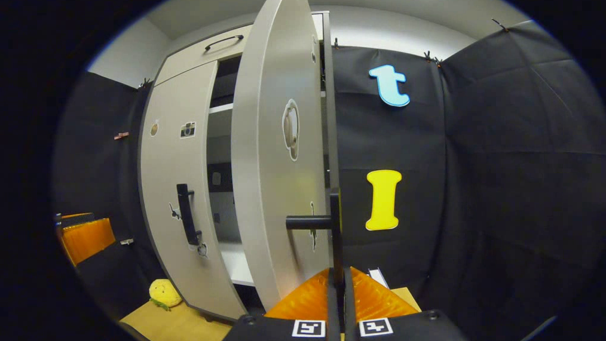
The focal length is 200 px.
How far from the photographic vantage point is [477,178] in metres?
0.185

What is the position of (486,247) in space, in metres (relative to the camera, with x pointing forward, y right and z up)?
(0.147, 0.243, -0.117)

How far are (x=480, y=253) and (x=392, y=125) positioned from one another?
0.866ft

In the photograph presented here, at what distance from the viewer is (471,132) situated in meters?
0.198

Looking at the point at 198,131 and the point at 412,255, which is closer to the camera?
the point at 198,131

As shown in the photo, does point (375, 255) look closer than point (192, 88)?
No

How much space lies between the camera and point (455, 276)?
0.645ft

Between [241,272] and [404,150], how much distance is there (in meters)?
0.284

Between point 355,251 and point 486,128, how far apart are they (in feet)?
0.972

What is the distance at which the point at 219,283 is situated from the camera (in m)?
0.127

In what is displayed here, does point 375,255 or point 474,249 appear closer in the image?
point 474,249

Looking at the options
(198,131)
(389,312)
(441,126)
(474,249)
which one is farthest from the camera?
(441,126)

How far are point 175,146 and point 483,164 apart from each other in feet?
1.147

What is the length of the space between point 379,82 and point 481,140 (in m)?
0.189

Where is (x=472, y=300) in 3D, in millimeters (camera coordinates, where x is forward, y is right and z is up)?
(138, 258, -236)

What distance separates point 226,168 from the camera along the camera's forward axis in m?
0.221

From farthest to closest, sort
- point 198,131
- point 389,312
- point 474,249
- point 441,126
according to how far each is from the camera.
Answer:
point 441,126 → point 474,249 → point 198,131 → point 389,312

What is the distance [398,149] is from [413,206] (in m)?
0.109

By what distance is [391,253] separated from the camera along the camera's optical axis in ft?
0.884

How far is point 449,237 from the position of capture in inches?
9.16

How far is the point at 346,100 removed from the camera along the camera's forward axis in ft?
0.883

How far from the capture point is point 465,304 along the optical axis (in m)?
0.147

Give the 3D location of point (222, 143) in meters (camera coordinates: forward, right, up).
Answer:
(0.217, -0.098, 0.038)
